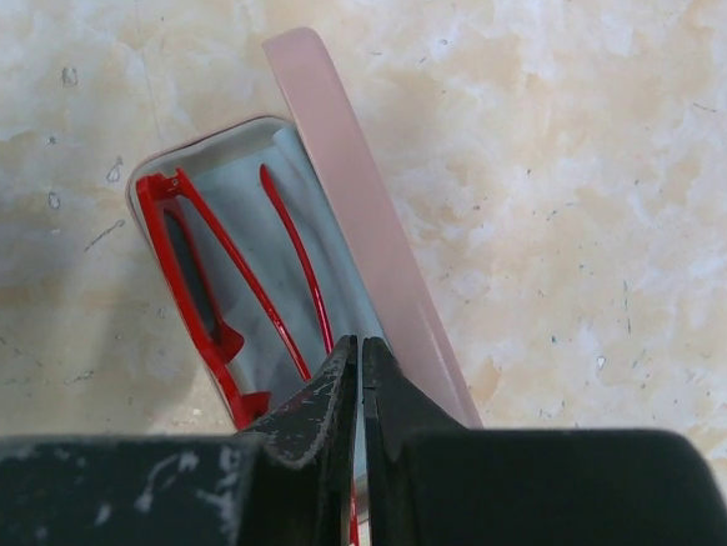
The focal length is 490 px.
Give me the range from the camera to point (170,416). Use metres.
0.197m
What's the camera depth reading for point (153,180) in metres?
0.156m
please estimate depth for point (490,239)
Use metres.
0.213m
